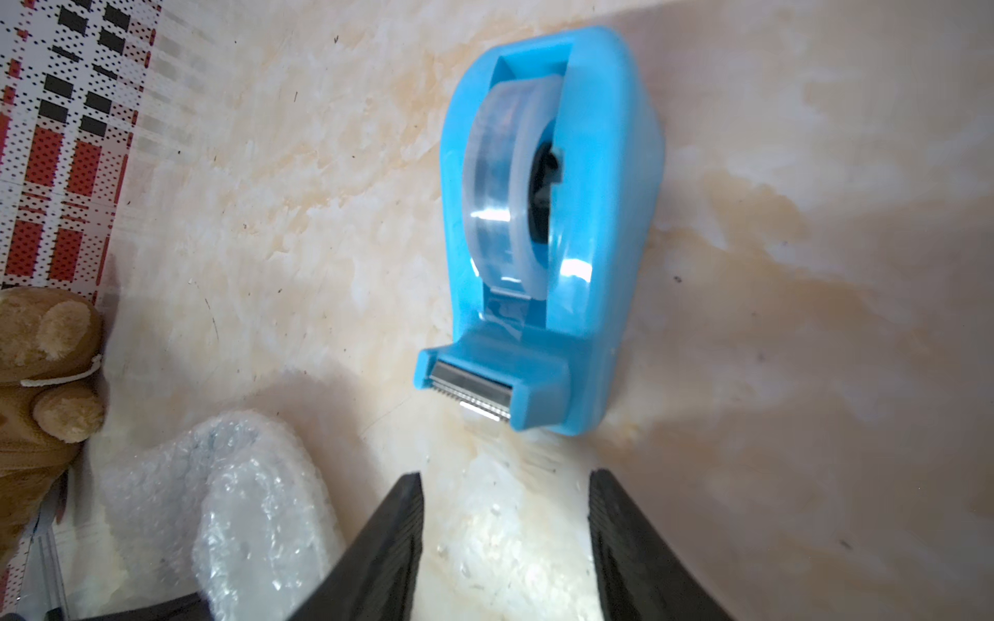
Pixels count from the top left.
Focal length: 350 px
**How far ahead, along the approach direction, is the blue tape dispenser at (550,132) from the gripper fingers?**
3.2 centimeters

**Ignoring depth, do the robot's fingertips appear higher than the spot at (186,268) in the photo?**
no

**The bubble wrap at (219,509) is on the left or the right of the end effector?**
left

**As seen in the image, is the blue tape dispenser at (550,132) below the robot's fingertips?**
no

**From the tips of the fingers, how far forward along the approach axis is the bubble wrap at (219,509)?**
3.5 centimeters

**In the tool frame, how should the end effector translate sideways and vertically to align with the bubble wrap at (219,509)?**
left 12.2 centimeters, down 5.4 centimeters

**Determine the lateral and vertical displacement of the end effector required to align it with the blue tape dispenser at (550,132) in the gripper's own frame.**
right 1.2 centimeters, up 8.5 centimeters

